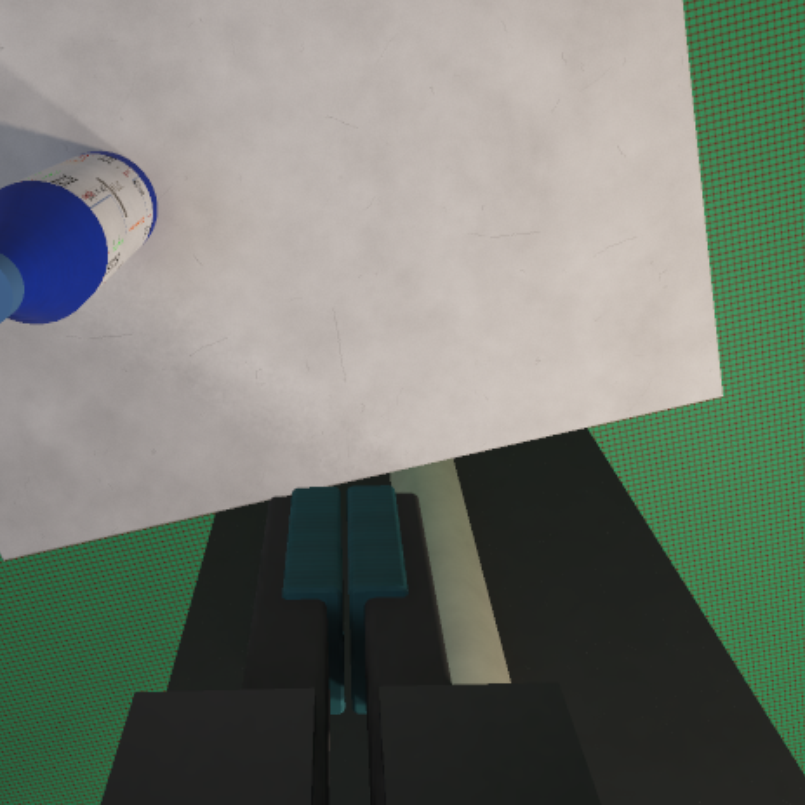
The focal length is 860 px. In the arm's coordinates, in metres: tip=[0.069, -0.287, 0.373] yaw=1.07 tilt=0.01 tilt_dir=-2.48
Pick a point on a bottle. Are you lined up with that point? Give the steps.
Bottle: at (47, 240)
Where the gripper would land: (345, 181)
Offset right in the image ≈ -0.129 m
Offset up in the image ≈ 0.000 m
Image right, in the arm's axes = (cos(yaw), sin(yaw)) = (cos(1.07), sin(1.07)) = (0.480, 0.877)
Image up, in the arm's axes = (-sin(yaw), cos(yaw)) = (-0.877, 0.480)
Move = offset right × image right + offset up × image up = -0.129 × (0.480, 0.877) + 0.000 × (-0.877, 0.480) = (-0.062, -0.113) m
Goal = tip + move = (0.069, -0.287) + (-0.062, -0.113) = (0.007, -0.400) m
Distance to move = √((-0.062)² + (-0.113)²) = 0.129 m
Lined up (within 0.02 m)? 0.129 ≥ 0.02, so no
